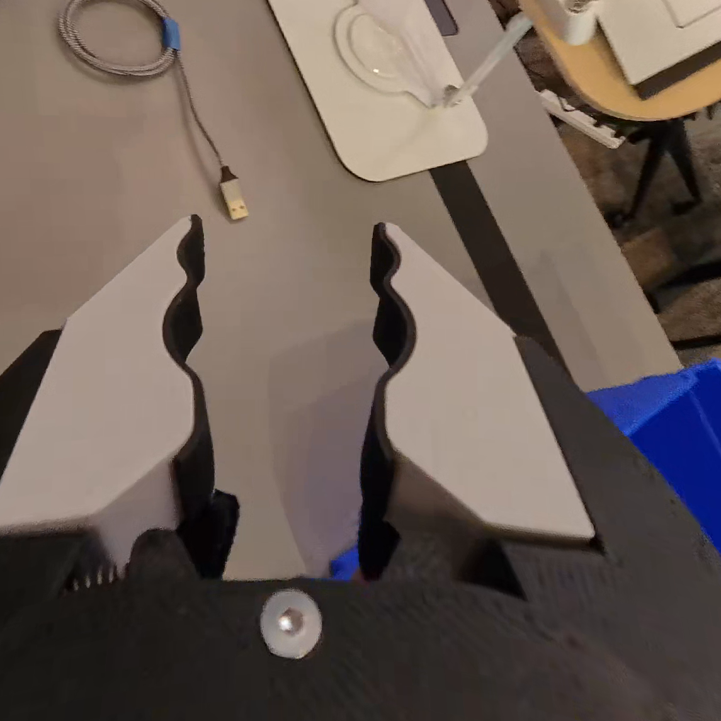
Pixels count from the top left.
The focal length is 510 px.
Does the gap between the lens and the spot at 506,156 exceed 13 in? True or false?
True

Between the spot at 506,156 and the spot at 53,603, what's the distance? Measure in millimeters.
Approx. 501 mm

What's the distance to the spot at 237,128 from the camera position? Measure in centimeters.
Approx. 33.6 cm

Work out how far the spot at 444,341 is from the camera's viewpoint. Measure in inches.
Approx. 3.7 in

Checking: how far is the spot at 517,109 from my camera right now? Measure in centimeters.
Approx. 49.2 cm

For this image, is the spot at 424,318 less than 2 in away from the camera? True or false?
False

